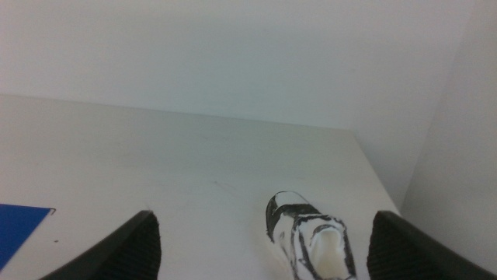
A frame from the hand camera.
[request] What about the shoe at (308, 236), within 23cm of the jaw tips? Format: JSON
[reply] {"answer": true}
